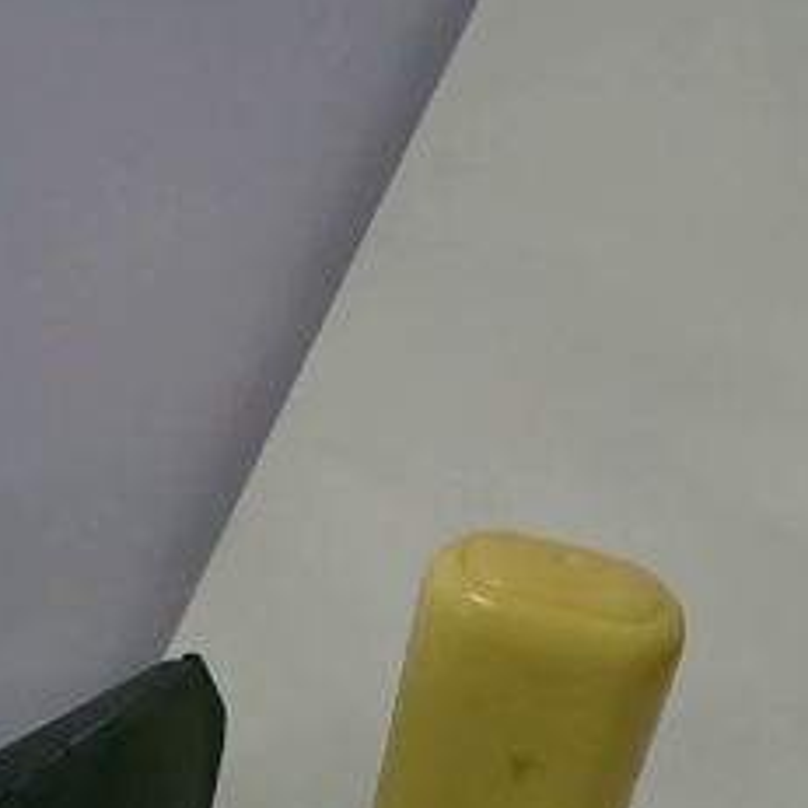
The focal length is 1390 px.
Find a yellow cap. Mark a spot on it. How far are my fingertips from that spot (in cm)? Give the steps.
Where the fingertips would meet: pixel (559, 683), depth ≈ 14.9 cm
Yellow cap: pixel (543, 648), depth ≈ 12.3 cm
Ahead = object depth - fingertip depth = 12.3 - 14.9 = -2.6 cm
Right of the fingertips ≈ -0.1 cm
Down from the fingertips ≈ -0.6 cm
Straight-line distance = √(ahead² + right² + down²) = √((-2.6)² + (-0.1)² + (-0.6)²) = 2.7 cm
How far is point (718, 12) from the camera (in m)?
0.54
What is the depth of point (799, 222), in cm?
47.1
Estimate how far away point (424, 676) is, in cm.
12.8
